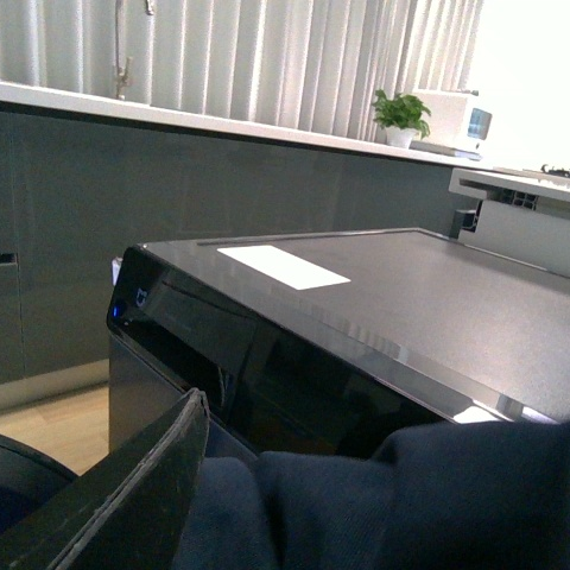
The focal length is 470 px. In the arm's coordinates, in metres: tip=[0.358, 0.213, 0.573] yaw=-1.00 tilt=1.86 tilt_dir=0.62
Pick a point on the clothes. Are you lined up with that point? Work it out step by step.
Clothes: pixel (447, 498)
Spot straight below the gripper: (356, 543)
Error right in the image ≈ 0.017 m
Error up in the image ≈ -0.001 m
Image right, in the arm's axes = (cos(yaw), sin(yaw)) = (cos(-1.00), sin(-1.00)) = (0.540, -0.841)
Image up, in the arm's axes = (-sin(yaw), cos(yaw)) = (0.841, 0.540)
Move = error right * image right + error up * image up = 0.017 * (0.540, -0.841) + (-0.001) * (0.841, 0.540) = (0.008, -0.015) m
Target = tip + move = (0.358, 0.213) + (0.008, -0.015) = (0.366, 0.198) m
Length of the move = sqrt(0.008^2 + (-0.015)^2) = 0.017 m
Lined up (within 0.02 m)? 0.017 < 0.02, so yes
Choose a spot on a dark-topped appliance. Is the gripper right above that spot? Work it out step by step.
Dark-topped appliance: pixel (470, 297)
Spot straight below the gripper: (356, 543)
Error right in the image ≈ 0.134 m
Error up in the image ≈ 0.409 m
Image right, in the arm's axes = (cos(yaw), sin(yaw)) = (cos(-1.00), sin(-1.00)) = (0.540, -0.841)
Image up, in the arm's axes = (-sin(yaw), cos(yaw)) = (0.841, 0.540)
Move = error right * image right + error up * image up = 0.134 * (0.540, -0.841) + 0.409 * (0.841, 0.540) = (0.416, 0.108) m
Target = tip + move = (0.358, 0.213) + (0.416, 0.108) = (0.774, 0.321) m
Length of the move = sqrt(0.416^2 + 0.108^2) = 0.430 m
Lined up (within 0.02 m)? 0.430 >= 0.02, so no
